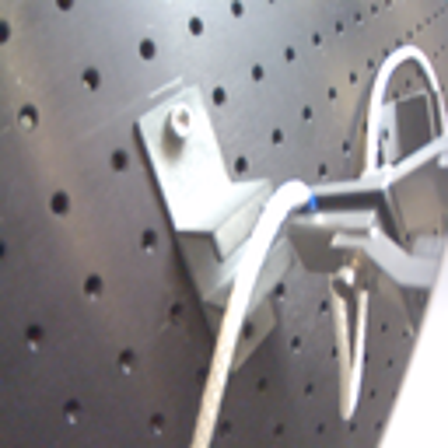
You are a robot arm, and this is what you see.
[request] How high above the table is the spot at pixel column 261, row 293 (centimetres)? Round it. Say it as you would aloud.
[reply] three centimetres
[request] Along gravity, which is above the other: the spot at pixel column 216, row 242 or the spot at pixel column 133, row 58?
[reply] the spot at pixel column 216, row 242
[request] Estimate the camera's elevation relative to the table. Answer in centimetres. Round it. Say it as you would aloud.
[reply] thirteen centimetres
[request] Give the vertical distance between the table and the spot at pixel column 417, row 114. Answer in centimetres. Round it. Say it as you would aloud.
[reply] two centimetres
